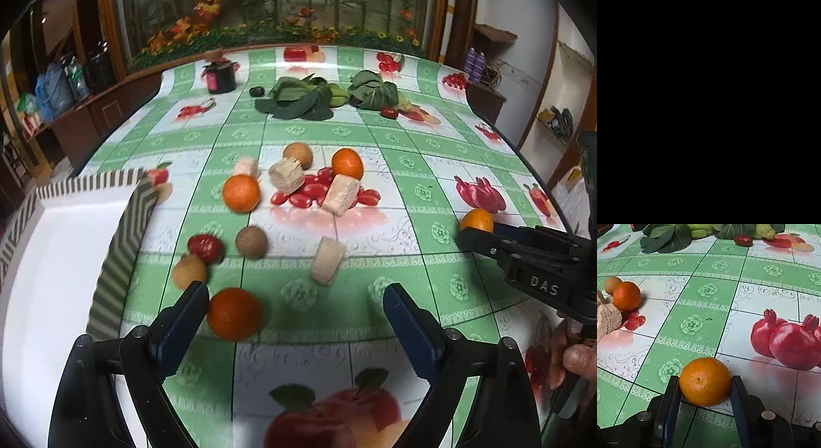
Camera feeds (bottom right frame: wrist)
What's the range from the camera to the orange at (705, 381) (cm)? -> ~10 centimeters.
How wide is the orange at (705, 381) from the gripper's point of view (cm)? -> ~3 centimeters.
